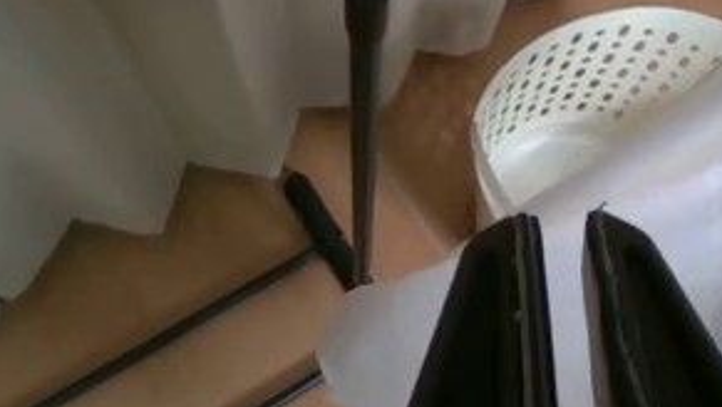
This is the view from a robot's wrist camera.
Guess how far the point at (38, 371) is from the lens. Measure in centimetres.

Around 118.6 centimetres.

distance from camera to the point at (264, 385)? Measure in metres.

1.167 metres.

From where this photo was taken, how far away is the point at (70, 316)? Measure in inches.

It's roughly 47.8 inches from the lens.

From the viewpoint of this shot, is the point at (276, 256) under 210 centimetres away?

yep

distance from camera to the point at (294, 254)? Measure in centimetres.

I'd say 123.7 centimetres.

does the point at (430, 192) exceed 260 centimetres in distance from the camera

nope

